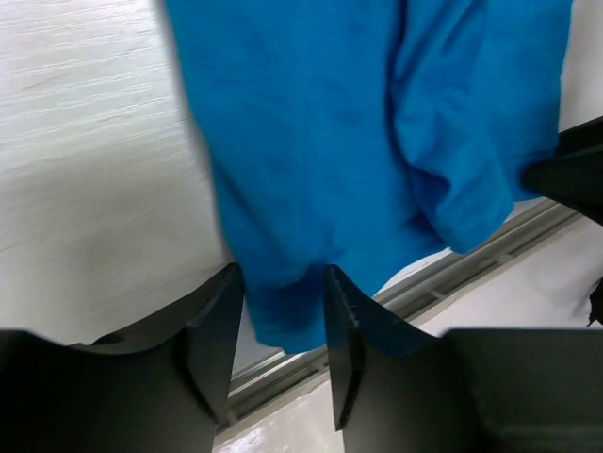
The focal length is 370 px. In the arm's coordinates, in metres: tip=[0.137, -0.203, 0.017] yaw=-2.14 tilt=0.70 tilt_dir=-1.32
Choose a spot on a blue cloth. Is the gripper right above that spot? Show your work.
Blue cloth: at (373, 127)
Where the gripper would land: (281, 271)
Offset right in the image ≈ 0.044 m
Offset up in the image ≈ 0.053 m
Image right, in the arm's axes = (cos(yaw), sin(yaw)) = (cos(-2.14), sin(-2.14)) = (-0.539, -0.842)
Image up, in the arm's axes = (-sin(yaw), cos(yaw)) = (0.842, -0.539)
Move = offset right * image right + offset up * image up = 0.044 * (-0.539, -0.842) + 0.053 * (0.842, -0.539) = (0.021, -0.066) m
Target = tip + move = (0.137, -0.203) + (0.021, -0.066) = (0.158, -0.269) m
Length of the move = sqrt(0.021^2 + (-0.066)^2) = 0.069 m
Lined up (within 0.02 m)? 0.069 >= 0.02, so no
